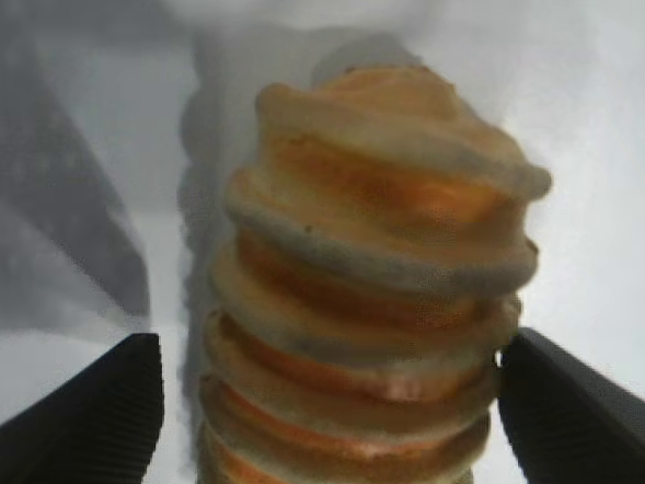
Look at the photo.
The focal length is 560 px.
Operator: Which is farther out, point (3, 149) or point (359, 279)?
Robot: point (3, 149)
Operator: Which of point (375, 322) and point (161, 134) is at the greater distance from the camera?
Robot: point (161, 134)
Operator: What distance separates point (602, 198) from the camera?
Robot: 12.1 centimeters
